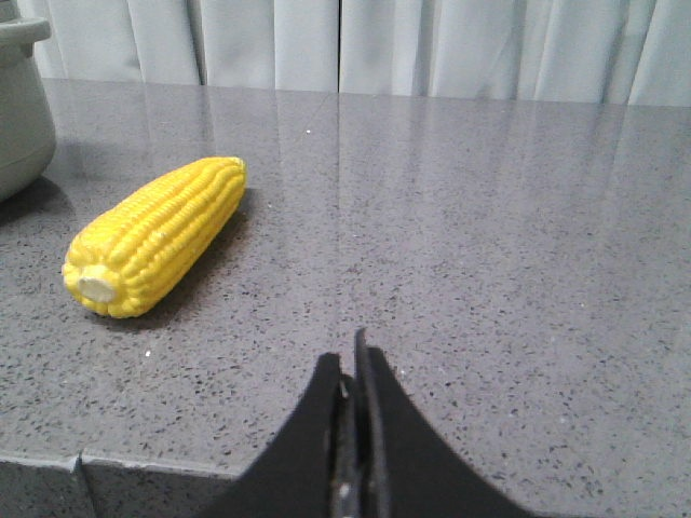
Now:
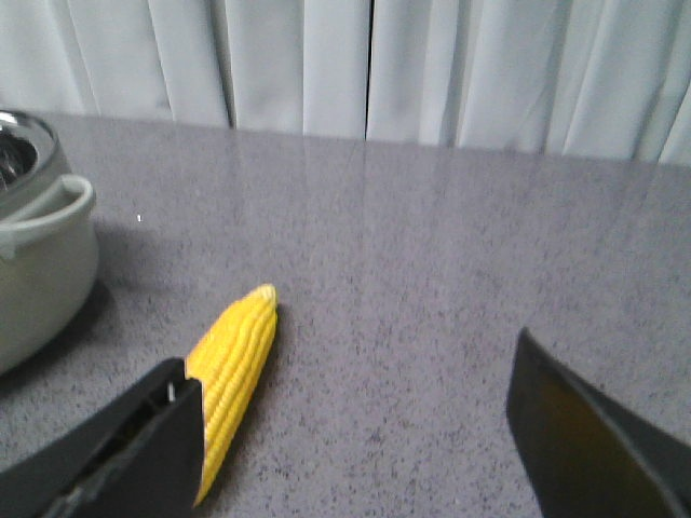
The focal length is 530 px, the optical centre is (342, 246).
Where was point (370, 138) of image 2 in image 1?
[343, 92]
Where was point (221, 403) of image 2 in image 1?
[182, 212]
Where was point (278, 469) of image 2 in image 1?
[245, 292]
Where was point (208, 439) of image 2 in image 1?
[166, 234]
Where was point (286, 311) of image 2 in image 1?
[256, 192]
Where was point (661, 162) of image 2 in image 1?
[630, 103]
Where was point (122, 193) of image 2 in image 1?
[85, 122]
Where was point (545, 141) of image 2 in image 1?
[516, 89]
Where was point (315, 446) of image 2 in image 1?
[287, 276]
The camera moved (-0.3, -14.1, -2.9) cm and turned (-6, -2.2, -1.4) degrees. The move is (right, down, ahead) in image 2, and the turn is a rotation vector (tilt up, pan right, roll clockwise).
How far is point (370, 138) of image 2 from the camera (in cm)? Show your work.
Match in image 1: (343, 92)
Lens distortion: small
Without the rotation = (343, 92) rotated by (6, 2.2, 1.4) degrees = (368, 30)
Parallax in y = 30 - 138 = -108 px
Pixels from centre = 30 - 246 = -216 px
Depth = (focal length * move down - pixels from centre * move ahead) / parallax = (530 * (-14.1) - (-216) * (-2.9)) / (-108) = (-7473 - 626.4) / (-108) = -8099.4 / (-108) = 75.0 cm
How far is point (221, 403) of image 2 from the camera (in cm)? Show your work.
Match in image 1: (182, 212)
Lens distortion: small
Without the rotation = (182, 212) rotated by (6, 2.2, 1.4) degrees = (204, 153)
Parallax in y = 153 - 403 = -250 px
Pixels from centre = 153 - 246 = -93 px
Depth = (focal length * move down - pixels from centre * move ahead) / parallax = (530 * (-14.1) - (-93) * (-2.9)) / (-250) = (-7473 - 269.7) / (-250) = -7742.7 / (-250) = 31.0 cm
